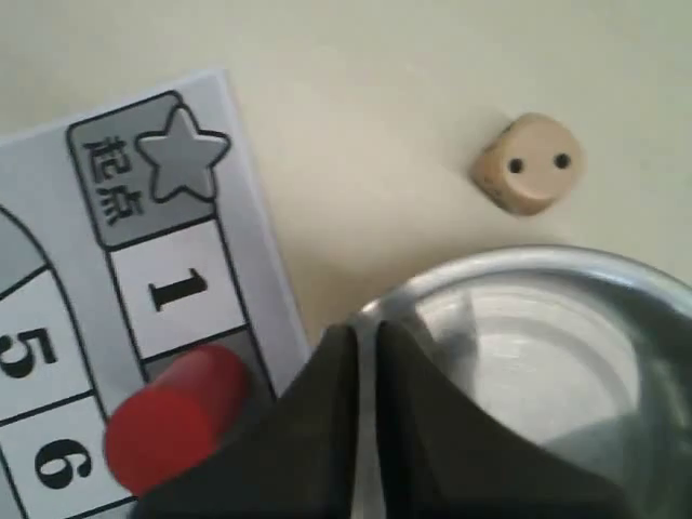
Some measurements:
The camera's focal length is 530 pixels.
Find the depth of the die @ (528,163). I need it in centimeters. 18.7
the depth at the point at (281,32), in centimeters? 21.4
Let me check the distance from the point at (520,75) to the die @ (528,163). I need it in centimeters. 4.9
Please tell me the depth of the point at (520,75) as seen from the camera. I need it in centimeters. 21.5
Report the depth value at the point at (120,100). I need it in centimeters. 21.4
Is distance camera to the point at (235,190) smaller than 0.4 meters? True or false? True
